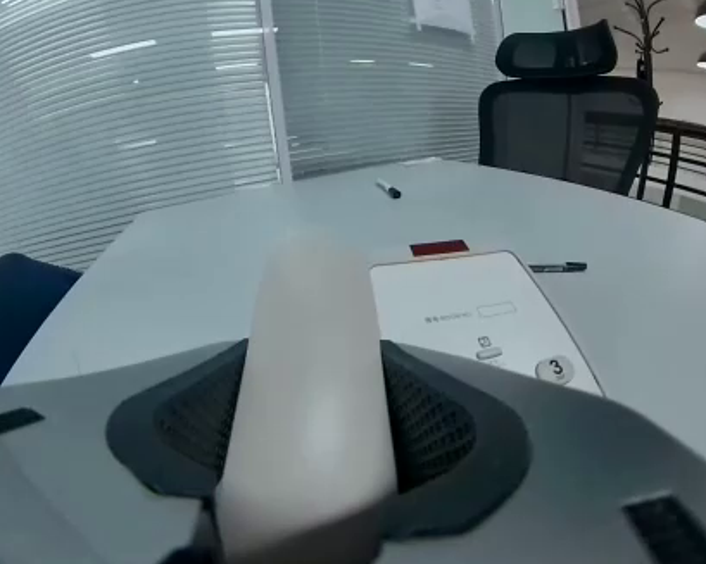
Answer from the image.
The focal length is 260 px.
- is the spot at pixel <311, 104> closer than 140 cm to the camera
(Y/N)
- Y
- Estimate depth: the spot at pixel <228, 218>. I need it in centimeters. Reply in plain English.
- The spot at pixel <228, 218> lies at roughly 45.2 cm from the camera.
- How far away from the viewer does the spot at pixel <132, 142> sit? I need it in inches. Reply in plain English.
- The distance between the lens and the spot at pixel <132, 142> is 18.2 in.
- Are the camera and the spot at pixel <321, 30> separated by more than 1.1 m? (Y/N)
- N
